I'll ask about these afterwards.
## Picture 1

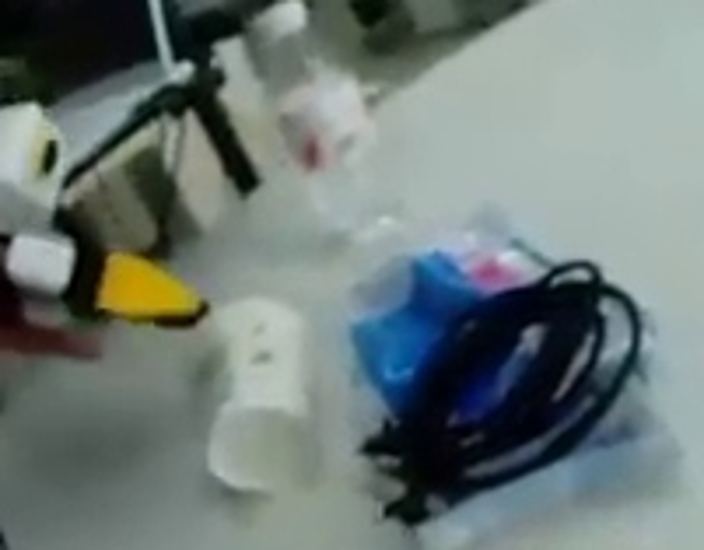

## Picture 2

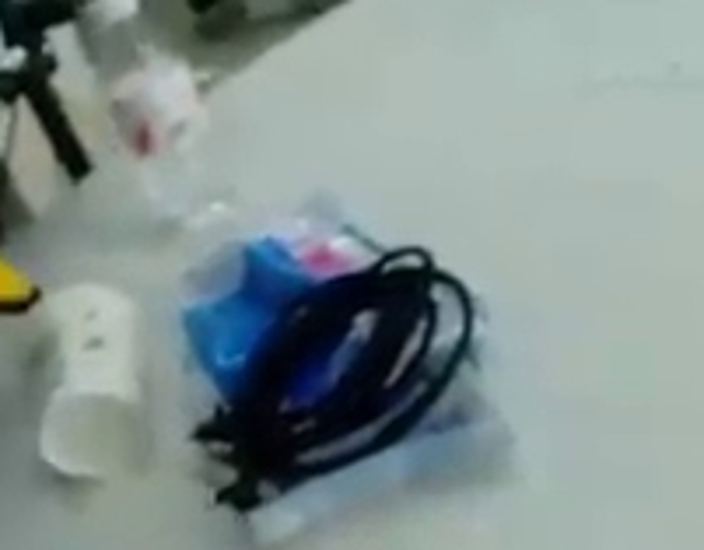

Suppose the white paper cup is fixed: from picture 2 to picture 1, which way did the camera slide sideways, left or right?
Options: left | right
left
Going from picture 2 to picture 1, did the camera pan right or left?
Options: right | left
left
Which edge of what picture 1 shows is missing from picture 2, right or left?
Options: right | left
left
